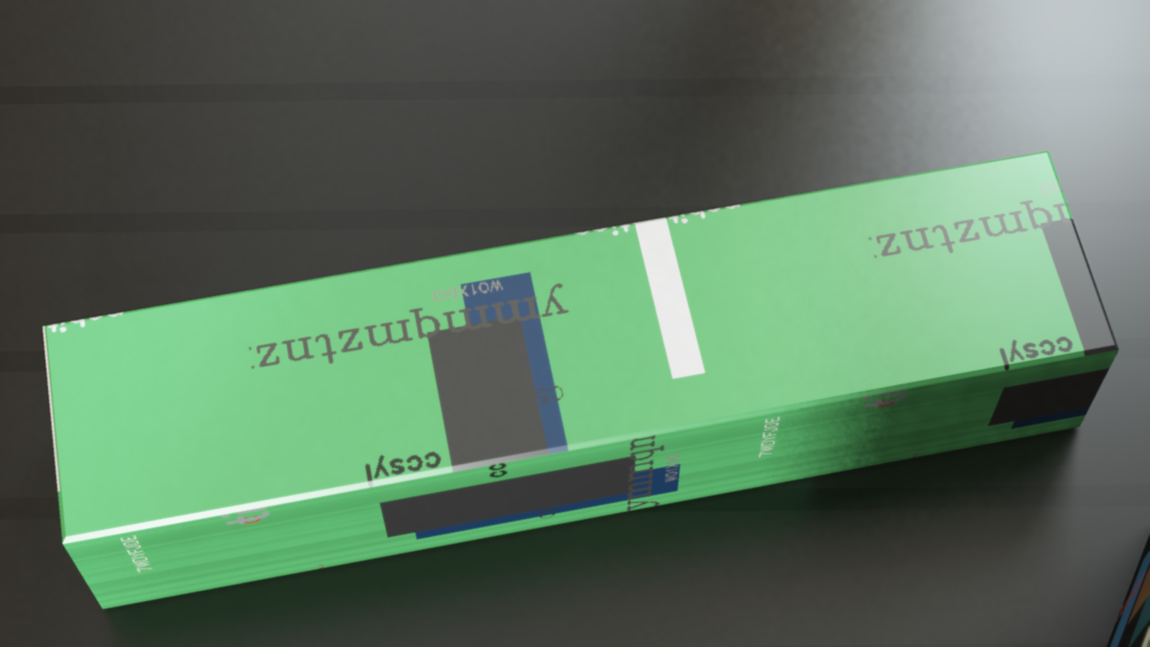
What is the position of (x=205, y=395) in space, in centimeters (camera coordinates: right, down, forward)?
(-6.8, 1.3, 38.5)

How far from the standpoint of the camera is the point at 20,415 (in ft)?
1.390

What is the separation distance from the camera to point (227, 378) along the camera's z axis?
38.7 cm

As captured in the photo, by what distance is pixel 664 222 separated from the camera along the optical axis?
0.402 meters

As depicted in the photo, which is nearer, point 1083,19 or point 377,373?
point 377,373

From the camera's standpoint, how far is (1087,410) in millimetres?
414

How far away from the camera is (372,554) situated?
0.407 meters

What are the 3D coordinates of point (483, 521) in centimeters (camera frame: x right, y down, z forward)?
(-1.8, 3.8, 40.3)

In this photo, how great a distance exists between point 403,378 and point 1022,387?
0.117 m

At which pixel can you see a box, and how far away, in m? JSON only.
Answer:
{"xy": [570, 378], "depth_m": 0.387}

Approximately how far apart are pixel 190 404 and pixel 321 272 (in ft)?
0.204

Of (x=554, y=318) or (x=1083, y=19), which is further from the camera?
(x=1083, y=19)

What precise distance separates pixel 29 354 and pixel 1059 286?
20.7 centimetres

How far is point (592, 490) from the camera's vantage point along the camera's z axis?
0.400 metres

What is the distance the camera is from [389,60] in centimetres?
46.3

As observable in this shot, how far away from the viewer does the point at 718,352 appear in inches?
15.31

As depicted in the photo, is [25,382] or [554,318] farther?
[25,382]

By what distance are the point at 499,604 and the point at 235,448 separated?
2.43 inches
